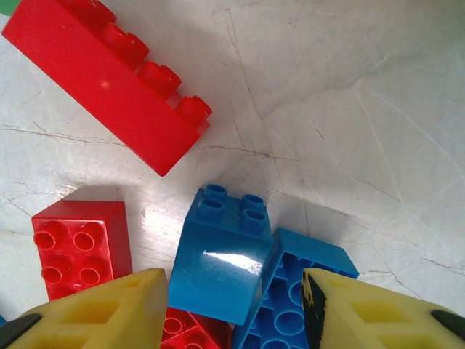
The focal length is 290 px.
[request] If you counted objects on each side of the photo's vertical midline, which side's count, right or left, would leave out the long red brick at pixel column 108, row 81? Return JSON.
[reply] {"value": "right"}
[request] In the camera image, which way does the gripper travel when it goes straight from the upturned blue brick at pixel column 294, row 291 over to the tilted blue brick at pixel column 218, row 265: right or left? Return JSON.
[reply] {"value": "left"}
[request] If this shot were printed on clear film and looked at from the back, would the long red brick at pixel column 108, row 81 appear on the right or left of the upturned blue brick at pixel column 294, row 291? Return JSON.
[reply] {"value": "right"}
